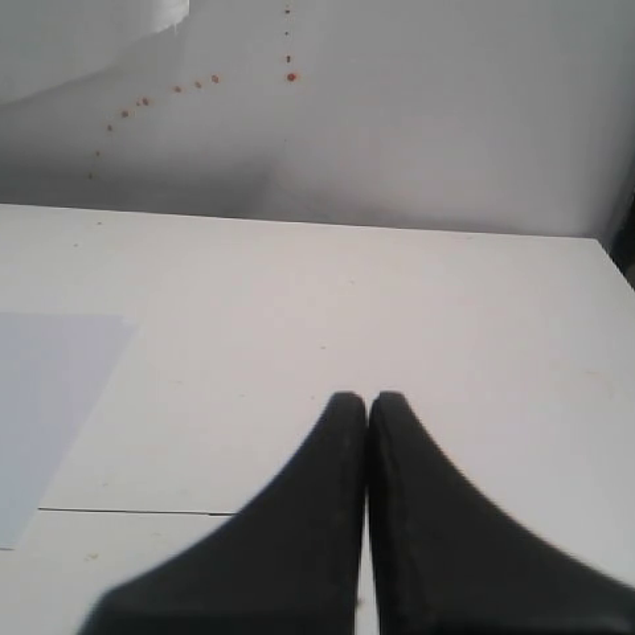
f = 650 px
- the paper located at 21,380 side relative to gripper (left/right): left
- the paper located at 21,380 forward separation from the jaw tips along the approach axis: 31 centimetres
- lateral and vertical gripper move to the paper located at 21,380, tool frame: 23 centimetres to the left and 14 centimetres down
